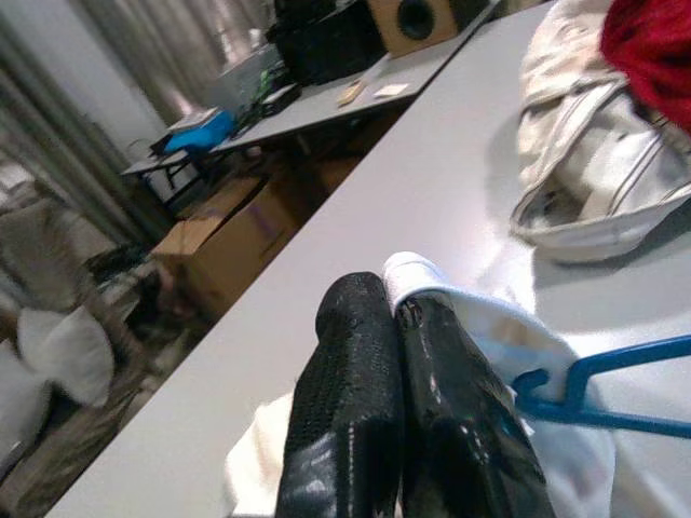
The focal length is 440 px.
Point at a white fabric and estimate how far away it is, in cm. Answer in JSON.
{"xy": [63, 348], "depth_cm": 101.0}
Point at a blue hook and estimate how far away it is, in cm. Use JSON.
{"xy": [572, 410], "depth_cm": 17.7}
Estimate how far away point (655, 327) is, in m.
0.294
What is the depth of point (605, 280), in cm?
34.1
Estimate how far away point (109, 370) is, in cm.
106.4
